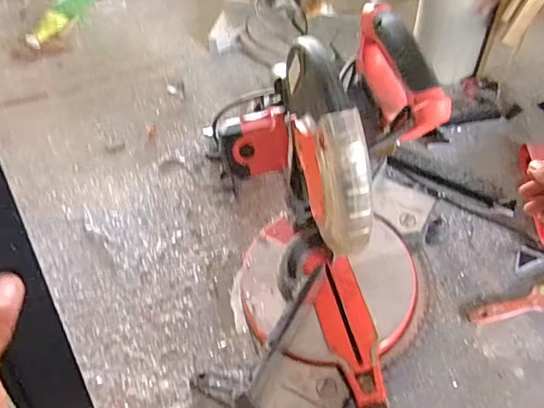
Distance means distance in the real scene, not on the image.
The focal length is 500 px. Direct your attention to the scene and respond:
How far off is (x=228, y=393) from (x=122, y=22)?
926mm

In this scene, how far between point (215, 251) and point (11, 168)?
1.451 ft

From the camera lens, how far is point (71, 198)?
96.7 cm

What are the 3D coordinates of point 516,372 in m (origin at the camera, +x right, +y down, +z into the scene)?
(0.370, 0.252, 0.726)

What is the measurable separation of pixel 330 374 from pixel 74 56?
0.915 metres

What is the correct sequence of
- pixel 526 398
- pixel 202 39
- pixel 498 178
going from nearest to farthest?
1. pixel 526 398
2. pixel 498 178
3. pixel 202 39

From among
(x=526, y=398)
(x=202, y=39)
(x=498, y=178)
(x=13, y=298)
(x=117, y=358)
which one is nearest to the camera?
(x=13, y=298)

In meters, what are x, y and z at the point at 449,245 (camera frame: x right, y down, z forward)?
(0.317, 0.073, 0.853)

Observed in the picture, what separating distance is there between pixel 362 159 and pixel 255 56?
73.5 cm

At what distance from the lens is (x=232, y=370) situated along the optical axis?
2.478ft

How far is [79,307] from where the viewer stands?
0.842 metres

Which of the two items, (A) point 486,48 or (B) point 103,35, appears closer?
(A) point 486,48

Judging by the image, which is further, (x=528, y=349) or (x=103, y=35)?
(x=103, y=35)

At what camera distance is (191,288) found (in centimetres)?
85.0

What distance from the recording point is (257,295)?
76.0cm

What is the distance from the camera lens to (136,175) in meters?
0.991

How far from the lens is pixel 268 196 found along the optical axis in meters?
0.941

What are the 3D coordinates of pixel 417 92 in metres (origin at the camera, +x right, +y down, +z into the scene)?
(0.151, -0.115, 0.489)

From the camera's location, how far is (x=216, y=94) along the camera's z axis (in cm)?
110.1

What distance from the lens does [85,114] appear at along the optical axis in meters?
1.088

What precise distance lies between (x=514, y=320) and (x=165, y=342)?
0.549 m

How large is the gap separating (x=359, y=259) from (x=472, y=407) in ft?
0.864

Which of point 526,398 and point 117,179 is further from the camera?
point 117,179
